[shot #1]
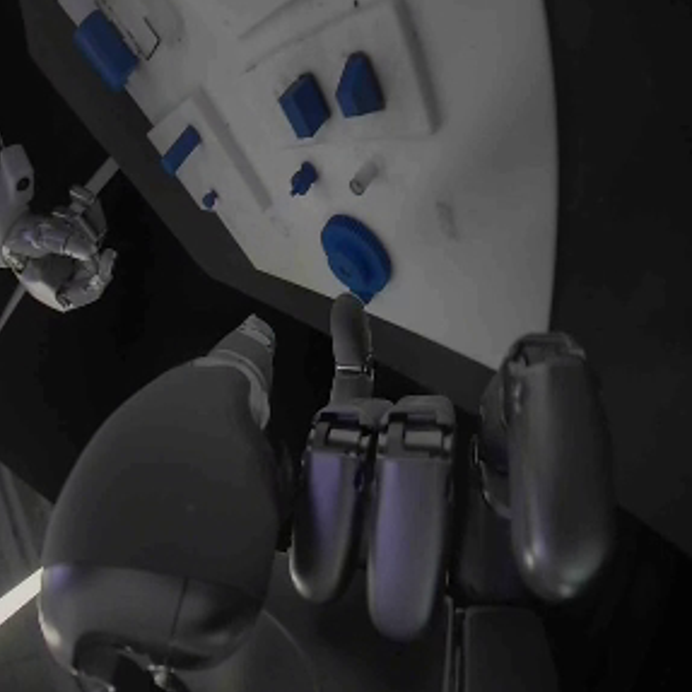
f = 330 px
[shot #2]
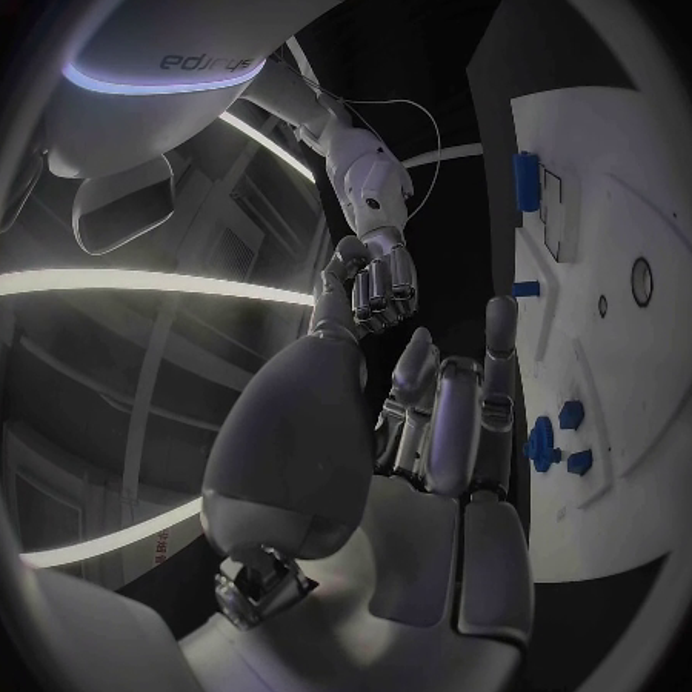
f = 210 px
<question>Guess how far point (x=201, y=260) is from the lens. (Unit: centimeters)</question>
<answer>183.6 centimetres.</answer>
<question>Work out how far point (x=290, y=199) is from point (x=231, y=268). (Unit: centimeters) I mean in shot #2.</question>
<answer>133.7 centimetres.</answer>
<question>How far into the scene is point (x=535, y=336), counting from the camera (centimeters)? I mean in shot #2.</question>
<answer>20.4 centimetres.</answer>
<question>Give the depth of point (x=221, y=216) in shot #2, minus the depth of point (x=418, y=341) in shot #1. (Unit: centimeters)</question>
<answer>168.6 centimetres.</answer>
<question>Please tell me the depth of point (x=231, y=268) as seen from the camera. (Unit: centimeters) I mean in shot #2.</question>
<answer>219.4 centimetres.</answer>
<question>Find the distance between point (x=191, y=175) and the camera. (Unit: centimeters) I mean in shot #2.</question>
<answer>155.2 centimetres.</answer>
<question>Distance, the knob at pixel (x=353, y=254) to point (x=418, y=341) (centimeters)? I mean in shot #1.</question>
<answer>9.7 centimetres.</answer>
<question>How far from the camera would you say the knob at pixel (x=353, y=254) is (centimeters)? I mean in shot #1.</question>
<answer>22.3 centimetres.</answer>
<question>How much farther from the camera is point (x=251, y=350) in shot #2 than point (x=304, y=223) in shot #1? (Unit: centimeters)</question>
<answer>239.3 centimetres.</answer>
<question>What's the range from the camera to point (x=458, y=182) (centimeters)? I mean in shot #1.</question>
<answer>14.7 centimetres.</answer>
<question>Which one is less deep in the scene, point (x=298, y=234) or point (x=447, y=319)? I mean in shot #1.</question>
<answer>Point (x=447, y=319).</answer>
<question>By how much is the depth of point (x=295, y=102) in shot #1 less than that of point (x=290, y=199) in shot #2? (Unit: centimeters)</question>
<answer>269.8 centimetres.</answer>
